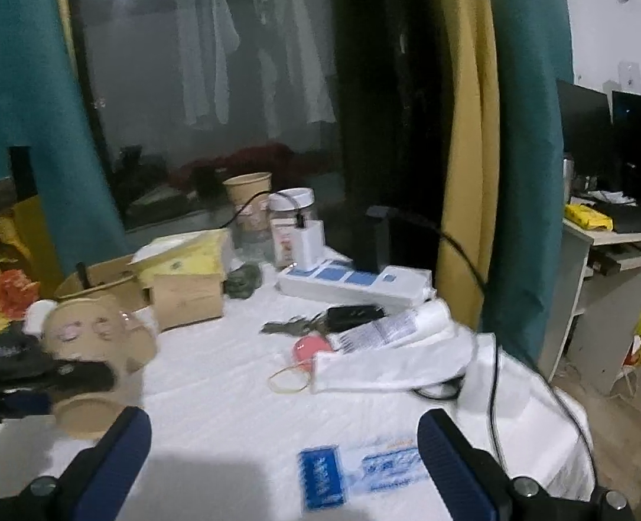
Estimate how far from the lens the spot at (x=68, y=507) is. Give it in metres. About 0.050 metres
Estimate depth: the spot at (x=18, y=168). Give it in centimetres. About 42.1 centimetres
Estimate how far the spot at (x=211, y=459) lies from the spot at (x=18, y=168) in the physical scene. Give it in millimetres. About 541 millimetres
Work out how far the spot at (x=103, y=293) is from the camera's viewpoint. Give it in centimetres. About 45.5 centimetres
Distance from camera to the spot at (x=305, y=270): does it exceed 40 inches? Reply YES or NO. NO
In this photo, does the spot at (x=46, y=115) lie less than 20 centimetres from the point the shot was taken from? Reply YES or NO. NO
